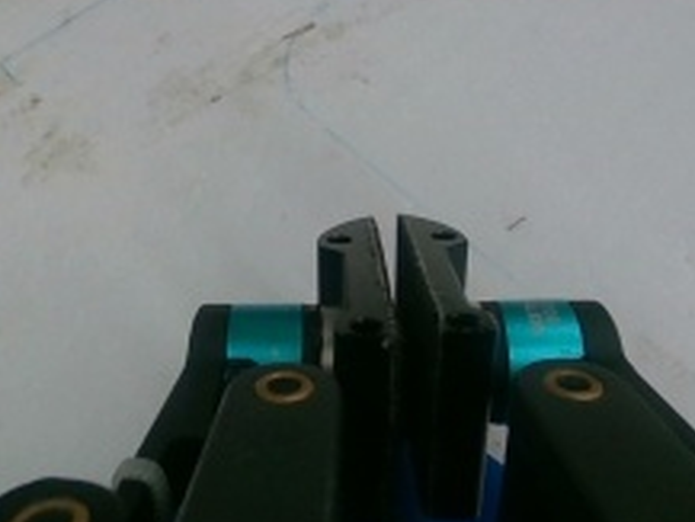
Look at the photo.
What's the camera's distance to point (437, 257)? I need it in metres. 0.100m
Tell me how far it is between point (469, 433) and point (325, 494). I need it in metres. 0.033m
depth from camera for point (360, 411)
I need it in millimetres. 86mm
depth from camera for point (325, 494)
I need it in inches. 2.3in
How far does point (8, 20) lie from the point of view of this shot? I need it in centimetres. 21.4cm
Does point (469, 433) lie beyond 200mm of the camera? No
